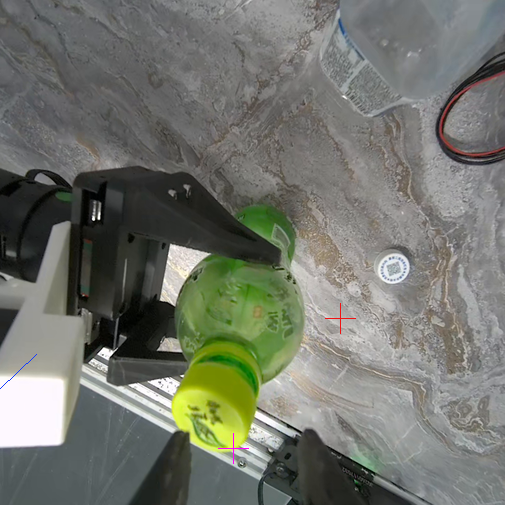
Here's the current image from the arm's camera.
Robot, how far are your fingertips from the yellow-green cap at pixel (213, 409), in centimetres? 1.7 centimetres from the fingertips.
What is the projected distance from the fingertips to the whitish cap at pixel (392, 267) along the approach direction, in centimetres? About 21.2 centimetres, forward only.
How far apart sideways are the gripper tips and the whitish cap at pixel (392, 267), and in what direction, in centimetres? About 14.0 centimetres right.
